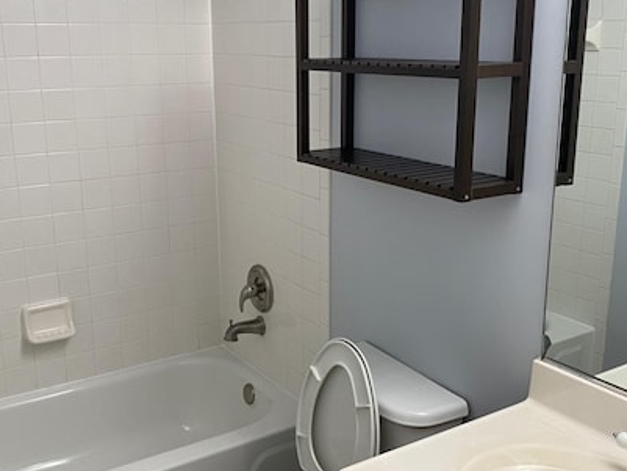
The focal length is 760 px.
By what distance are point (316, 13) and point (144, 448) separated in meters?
1.82

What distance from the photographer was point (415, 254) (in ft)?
6.88

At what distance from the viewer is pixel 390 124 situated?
2.13 metres

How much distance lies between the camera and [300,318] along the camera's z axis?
272 centimetres

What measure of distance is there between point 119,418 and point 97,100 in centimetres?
126

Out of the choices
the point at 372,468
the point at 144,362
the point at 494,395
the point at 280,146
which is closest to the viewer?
the point at 372,468

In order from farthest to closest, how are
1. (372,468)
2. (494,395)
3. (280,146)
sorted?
(280,146)
(494,395)
(372,468)

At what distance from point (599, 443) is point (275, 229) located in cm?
146

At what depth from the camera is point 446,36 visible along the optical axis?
1.90 metres

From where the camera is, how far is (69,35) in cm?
272

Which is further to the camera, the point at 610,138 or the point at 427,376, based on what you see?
the point at 427,376

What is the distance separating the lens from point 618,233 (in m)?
1.59

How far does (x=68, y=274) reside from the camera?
2.89m

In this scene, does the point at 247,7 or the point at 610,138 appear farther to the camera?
the point at 247,7

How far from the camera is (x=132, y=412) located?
308 cm

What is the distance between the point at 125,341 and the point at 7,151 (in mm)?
889

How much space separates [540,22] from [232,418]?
6.69 feet

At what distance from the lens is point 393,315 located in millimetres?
2225

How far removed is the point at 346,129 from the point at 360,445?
0.91 meters

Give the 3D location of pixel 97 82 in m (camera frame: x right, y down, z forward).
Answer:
(-0.79, -0.56, 2.80)

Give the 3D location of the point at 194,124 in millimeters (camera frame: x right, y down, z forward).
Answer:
(-474, -442, 3041)

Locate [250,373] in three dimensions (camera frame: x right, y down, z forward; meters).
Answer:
(-0.25, 0.55, 3.05)

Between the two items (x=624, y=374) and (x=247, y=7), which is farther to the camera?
(x=247, y=7)
